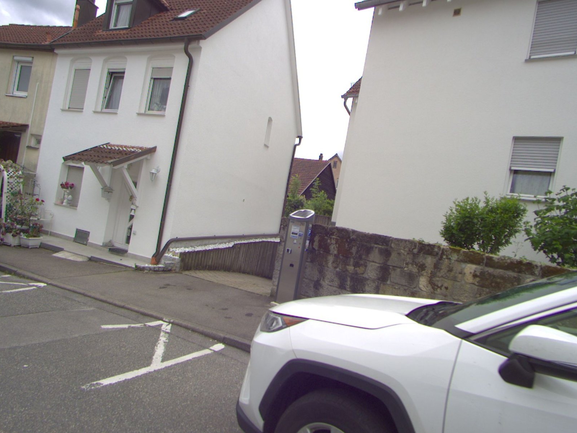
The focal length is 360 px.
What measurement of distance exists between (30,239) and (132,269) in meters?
3.32

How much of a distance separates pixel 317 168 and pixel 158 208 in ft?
76.0

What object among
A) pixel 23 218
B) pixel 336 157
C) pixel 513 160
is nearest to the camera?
pixel 513 160

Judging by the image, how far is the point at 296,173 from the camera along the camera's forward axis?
31.0 metres

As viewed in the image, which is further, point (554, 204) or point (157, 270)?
point (157, 270)

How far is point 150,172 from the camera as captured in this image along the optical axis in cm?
943

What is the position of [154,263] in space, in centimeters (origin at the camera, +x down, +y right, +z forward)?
(118, -350, 921)

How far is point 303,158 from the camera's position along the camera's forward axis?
33490 millimetres

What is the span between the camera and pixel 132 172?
399 inches

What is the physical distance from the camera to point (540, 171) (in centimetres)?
706

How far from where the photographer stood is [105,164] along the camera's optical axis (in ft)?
28.4

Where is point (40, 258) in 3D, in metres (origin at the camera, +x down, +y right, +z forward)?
(0.95, -5.82, 8.29)

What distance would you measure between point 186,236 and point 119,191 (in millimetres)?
2488

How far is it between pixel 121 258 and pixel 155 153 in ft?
9.37

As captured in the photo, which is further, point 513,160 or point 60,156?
point 60,156

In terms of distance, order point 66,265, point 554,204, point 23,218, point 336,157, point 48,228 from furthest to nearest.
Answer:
point 336,157 > point 48,228 > point 23,218 > point 66,265 > point 554,204

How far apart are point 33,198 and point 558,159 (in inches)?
560

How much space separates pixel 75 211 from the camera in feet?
35.4

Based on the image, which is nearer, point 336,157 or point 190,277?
point 190,277

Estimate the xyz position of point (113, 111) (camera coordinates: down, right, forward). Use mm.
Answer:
(-3020, -5268, 10744)

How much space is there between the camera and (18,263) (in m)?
7.45

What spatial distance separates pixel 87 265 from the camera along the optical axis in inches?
324

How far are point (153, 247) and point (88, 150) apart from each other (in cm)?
320
